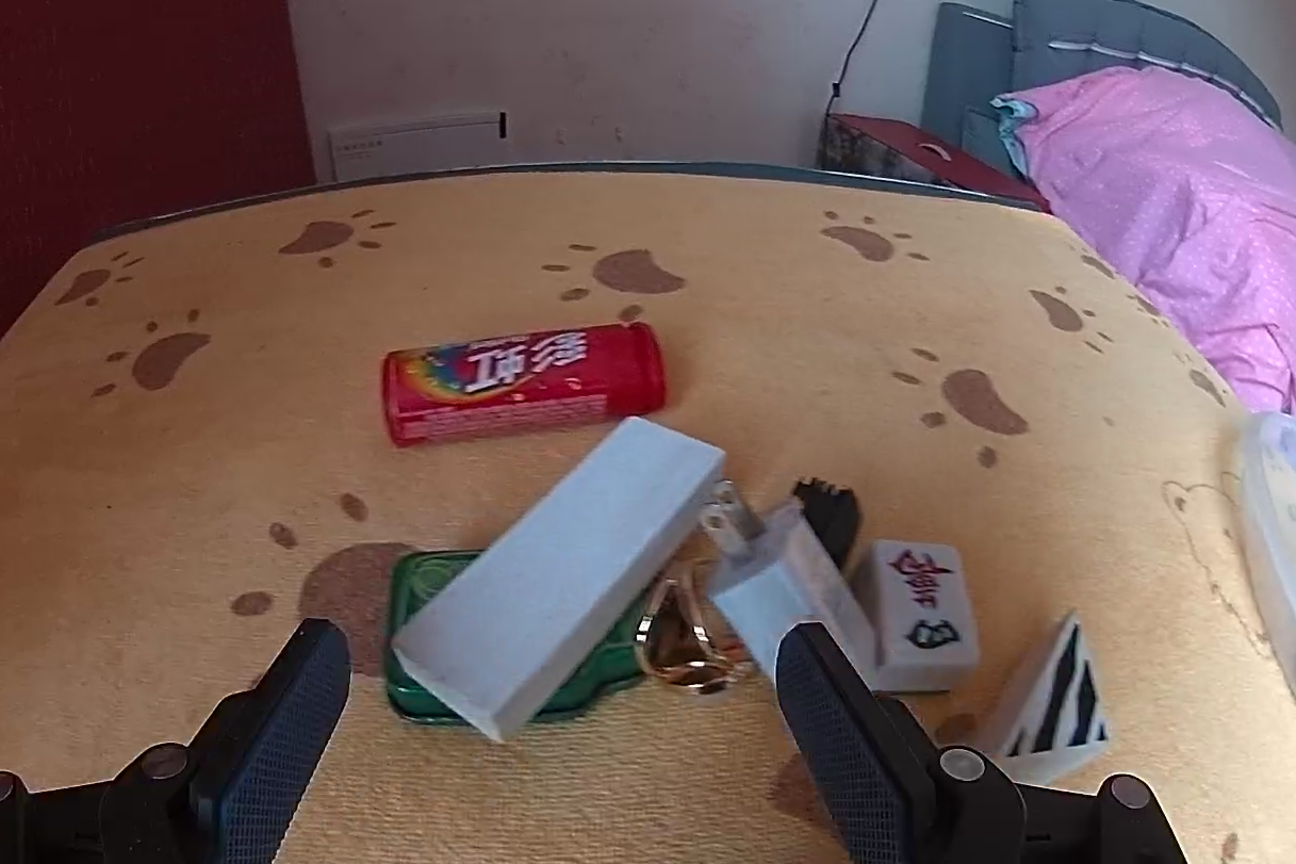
The gripper is over the white block at column 559, row 576 and must go to the striped wedge. Which way across the image should it move, left or right?
right

To approach the striped wedge, should a gripper at the image's centre head right or left in the picture?
right

